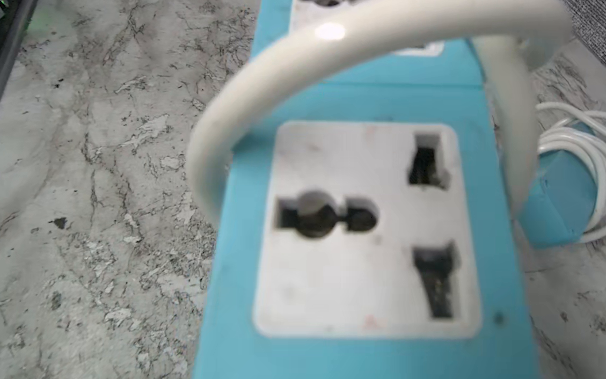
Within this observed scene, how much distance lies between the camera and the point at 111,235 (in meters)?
0.304

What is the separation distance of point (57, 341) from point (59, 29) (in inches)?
12.53

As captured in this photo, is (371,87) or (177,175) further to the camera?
(177,175)

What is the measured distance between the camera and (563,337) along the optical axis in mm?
270

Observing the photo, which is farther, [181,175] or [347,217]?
[181,175]

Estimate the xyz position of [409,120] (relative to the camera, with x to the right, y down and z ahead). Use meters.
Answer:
(0.023, -0.014, 0.073)

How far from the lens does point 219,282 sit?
6.7cm

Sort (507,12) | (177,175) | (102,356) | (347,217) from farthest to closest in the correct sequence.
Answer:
(177,175) → (102,356) → (347,217) → (507,12)

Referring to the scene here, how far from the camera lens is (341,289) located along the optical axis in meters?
0.064

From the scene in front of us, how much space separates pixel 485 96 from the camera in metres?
0.072

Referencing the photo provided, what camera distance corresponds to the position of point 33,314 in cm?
27.6

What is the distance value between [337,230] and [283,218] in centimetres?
1.1

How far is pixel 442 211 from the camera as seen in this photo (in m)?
0.066

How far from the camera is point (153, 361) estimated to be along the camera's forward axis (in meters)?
0.262

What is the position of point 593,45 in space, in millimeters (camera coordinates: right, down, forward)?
(446, -203, 465)

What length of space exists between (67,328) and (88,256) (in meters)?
0.045

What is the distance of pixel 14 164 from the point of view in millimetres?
335

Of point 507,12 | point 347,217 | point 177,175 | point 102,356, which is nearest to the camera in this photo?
point 507,12

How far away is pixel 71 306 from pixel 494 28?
0.995ft

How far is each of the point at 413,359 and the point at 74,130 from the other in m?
0.375

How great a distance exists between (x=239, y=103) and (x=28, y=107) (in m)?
0.386

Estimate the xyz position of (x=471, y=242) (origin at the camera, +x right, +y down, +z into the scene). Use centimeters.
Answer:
(3.1, 0.9, 6.3)

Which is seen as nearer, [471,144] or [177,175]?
[471,144]
